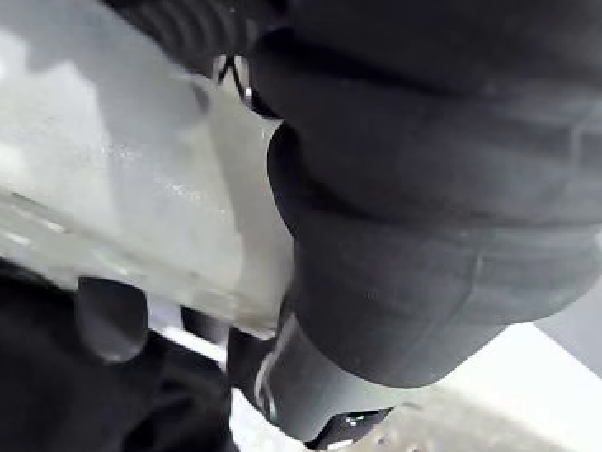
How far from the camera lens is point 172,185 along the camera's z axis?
77 mm

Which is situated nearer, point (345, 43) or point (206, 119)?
point (345, 43)

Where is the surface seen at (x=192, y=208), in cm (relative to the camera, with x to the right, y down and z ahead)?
(-1.7, -0.3, 7.9)

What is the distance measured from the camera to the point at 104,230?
7.4cm

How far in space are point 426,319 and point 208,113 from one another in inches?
1.76

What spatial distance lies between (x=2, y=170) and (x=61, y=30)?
0.022m

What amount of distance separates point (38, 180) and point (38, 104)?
11mm

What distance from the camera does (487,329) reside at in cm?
7.2

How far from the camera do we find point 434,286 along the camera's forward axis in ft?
0.218

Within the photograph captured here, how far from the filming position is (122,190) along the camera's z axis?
7.5 cm

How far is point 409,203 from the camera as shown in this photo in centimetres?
6.0

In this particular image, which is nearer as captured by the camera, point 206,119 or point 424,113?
point 424,113

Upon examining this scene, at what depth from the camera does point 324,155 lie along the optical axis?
0.204 ft

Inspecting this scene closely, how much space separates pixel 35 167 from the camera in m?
0.070

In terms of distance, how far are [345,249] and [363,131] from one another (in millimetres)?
17

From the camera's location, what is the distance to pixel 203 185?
79 mm

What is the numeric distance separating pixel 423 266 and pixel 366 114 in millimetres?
21

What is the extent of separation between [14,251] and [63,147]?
1.38 inches

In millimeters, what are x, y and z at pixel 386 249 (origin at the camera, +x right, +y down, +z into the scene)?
(11, 3, 65)

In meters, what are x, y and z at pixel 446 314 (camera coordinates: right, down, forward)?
(0.019, 0.012, 0.069)
